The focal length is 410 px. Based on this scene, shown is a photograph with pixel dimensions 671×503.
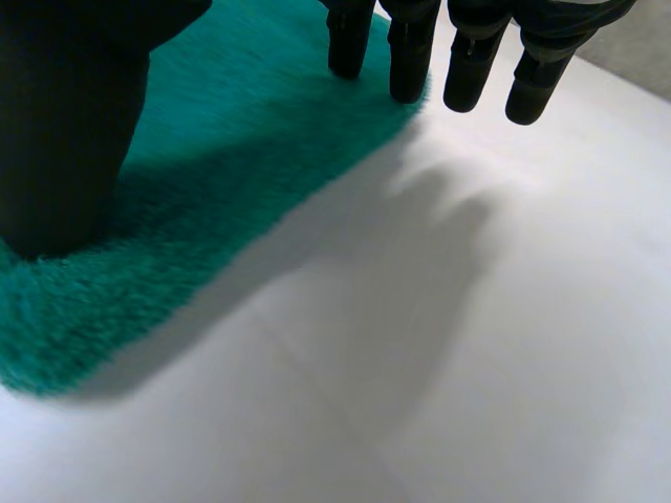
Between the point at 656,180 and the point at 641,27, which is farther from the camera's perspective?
the point at 641,27

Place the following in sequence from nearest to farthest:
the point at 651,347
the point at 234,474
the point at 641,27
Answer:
1. the point at 234,474
2. the point at 651,347
3. the point at 641,27

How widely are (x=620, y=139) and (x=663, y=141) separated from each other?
0.058 meters

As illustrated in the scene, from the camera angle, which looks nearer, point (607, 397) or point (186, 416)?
point (186, 416)

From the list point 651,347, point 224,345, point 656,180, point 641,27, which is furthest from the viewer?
point 641,27

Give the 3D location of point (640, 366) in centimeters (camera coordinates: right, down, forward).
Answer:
(11.3, 4.3, 15.0)

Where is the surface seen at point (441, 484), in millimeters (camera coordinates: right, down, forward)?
(28, 60, 105)

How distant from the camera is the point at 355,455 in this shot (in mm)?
105

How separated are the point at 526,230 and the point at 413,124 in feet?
0.296

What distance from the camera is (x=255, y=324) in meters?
0.125

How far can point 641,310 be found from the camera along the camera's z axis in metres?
0.172

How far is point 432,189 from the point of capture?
0.199 m

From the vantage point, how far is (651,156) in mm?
310

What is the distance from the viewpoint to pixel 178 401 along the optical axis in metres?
0.105

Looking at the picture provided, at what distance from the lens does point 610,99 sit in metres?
0.401

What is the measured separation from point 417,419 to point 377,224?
7.8cm

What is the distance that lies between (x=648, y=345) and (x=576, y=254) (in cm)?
4.8

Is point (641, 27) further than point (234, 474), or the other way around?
point (641, 27)

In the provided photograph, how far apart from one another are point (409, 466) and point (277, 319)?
2.16 inches

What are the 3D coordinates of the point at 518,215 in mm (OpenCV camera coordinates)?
(91, -16, 201)

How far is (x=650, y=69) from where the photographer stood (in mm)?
456

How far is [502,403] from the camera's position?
0.411 ft

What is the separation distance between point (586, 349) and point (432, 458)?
0.080 meters
